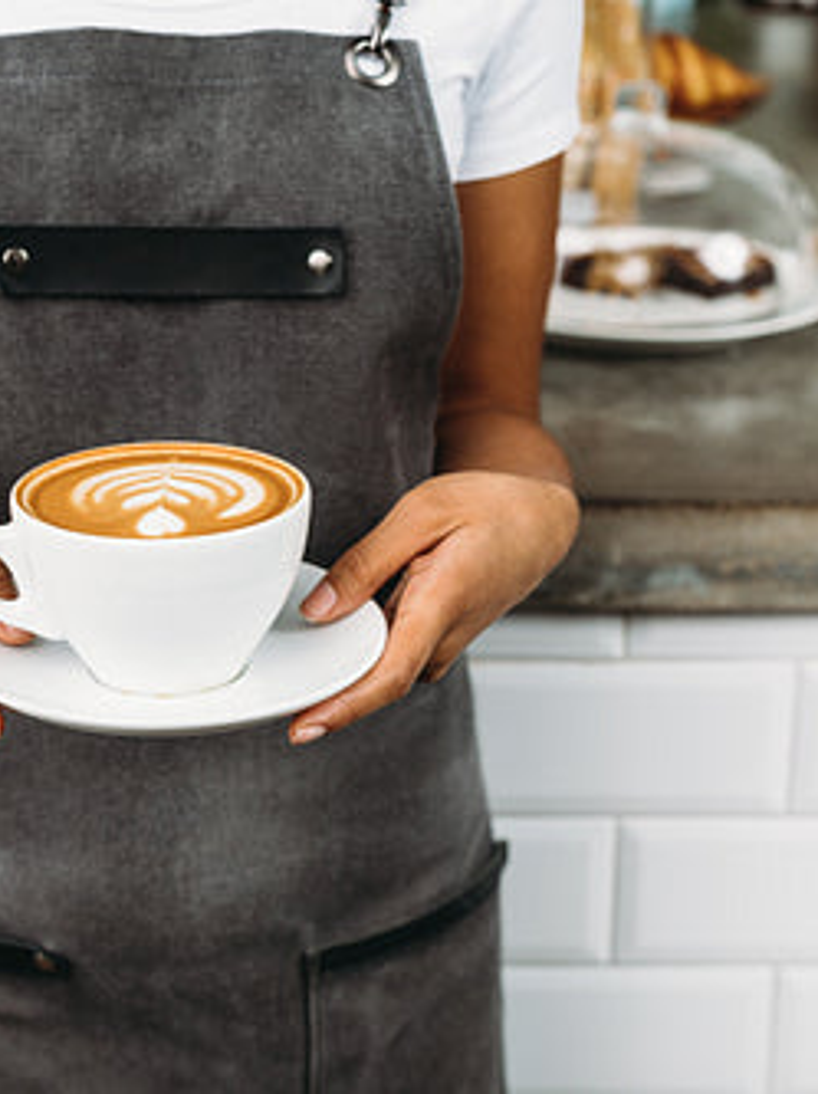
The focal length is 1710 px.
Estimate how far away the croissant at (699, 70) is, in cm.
200.8
